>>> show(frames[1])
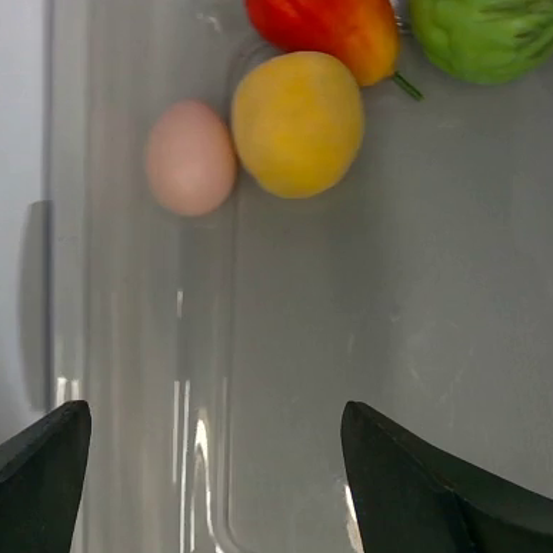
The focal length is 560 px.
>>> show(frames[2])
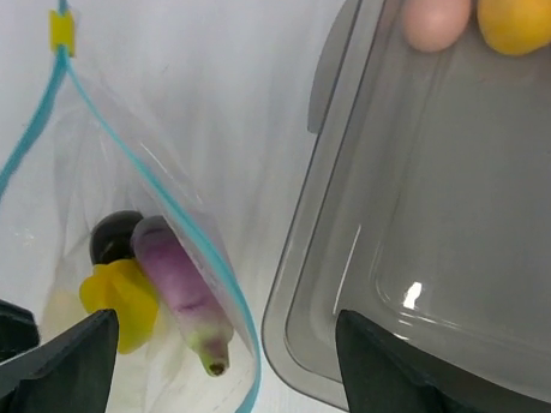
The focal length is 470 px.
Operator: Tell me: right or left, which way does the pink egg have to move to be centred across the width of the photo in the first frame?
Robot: right
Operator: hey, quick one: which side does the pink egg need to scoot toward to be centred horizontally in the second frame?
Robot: left
